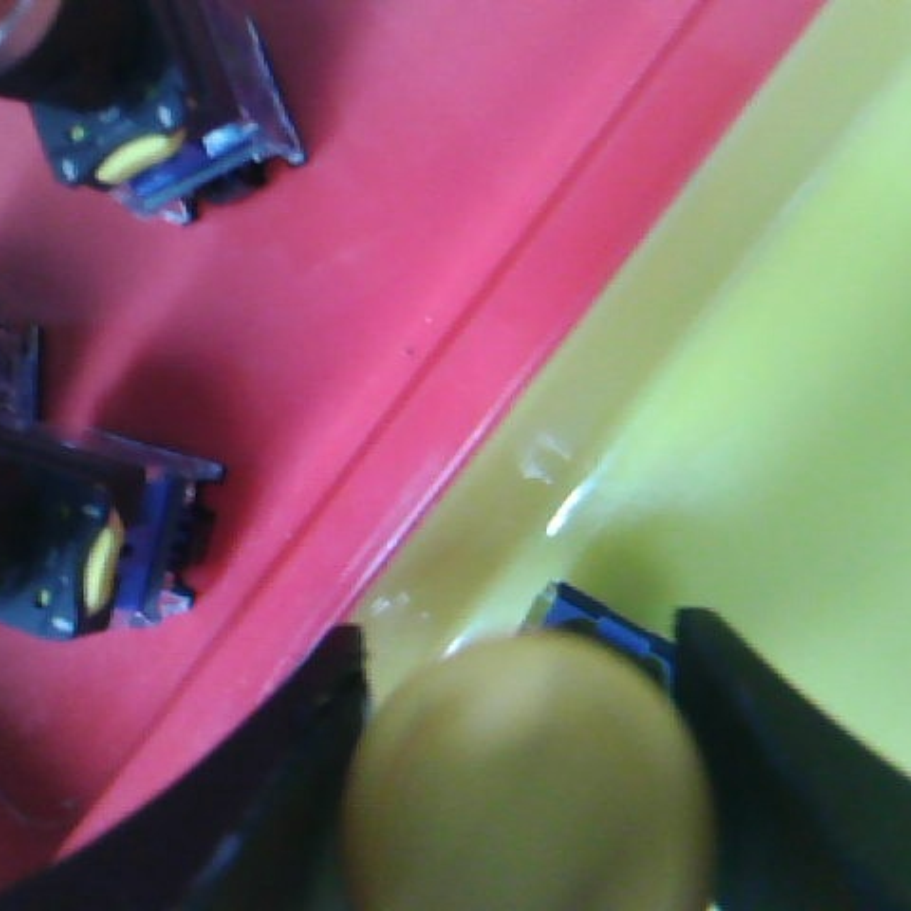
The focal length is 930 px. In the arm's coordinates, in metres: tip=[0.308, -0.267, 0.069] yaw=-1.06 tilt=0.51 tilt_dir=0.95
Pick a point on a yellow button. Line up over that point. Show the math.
Yellow button: pixel (150, 150)
Spot straight below the gripper: (534, 690)
Offset right in the image ≈ -0.061 m
Offset up in the image ≈ 0.079 m
Image right, in the arm's axes = (cos(yaw), sin(yaw)) = (cos(-1.06), sin(-1.06)) = (0.489, -0.872)
Image up, in the arm's axes = (-sin(yaw), cos(yaw)) = (0.872, 0.489)
Move = offset right × image right + offset up × image up = -0.061 × (0.489, -0.872) + 0.079 × (0.872, 0.489) = (0.039, 0.092) m
Goal = tip + move = (0.308, -0.267) + (0.039, 0.092) = (0.347, -0.175) m
Distance to move = √(0.039² + 0.092²) = 0.100 m
Lined up before moving (within 0.02 m)? 0.100 ≥ 0.02, so no
